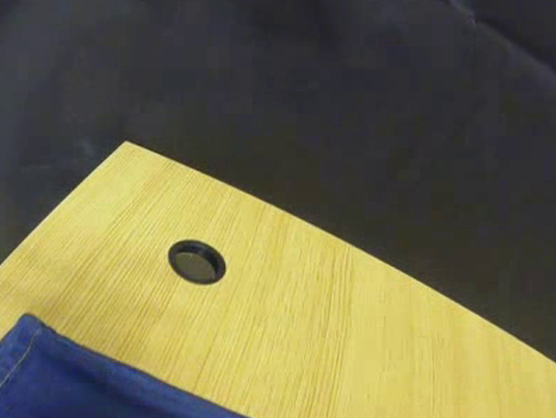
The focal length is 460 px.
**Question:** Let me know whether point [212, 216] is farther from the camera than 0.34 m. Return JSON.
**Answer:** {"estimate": true}

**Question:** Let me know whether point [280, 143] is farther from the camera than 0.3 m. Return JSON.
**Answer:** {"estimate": true}

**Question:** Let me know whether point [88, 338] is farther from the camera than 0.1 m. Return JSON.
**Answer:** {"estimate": true}

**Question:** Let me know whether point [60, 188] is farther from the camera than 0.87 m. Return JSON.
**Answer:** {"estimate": false}

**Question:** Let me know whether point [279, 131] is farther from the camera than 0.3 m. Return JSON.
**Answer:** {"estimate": true}

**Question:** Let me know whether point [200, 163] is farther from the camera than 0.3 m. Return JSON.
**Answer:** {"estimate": true}

